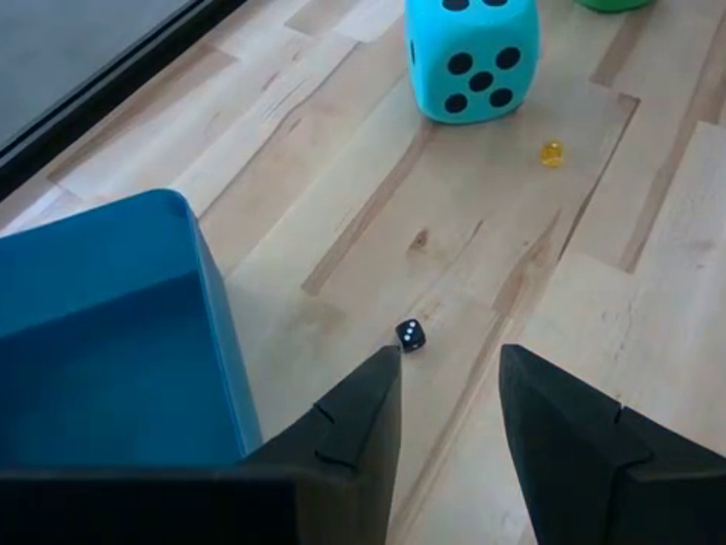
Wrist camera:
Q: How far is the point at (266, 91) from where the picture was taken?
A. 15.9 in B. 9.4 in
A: A. 15.9 in
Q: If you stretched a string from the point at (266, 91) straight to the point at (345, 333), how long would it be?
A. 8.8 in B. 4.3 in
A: A. 8.8 in
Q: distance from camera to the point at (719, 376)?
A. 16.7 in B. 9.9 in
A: B. 9.9 in
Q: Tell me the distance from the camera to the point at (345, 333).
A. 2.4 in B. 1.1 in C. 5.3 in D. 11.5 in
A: D. 11.5 in
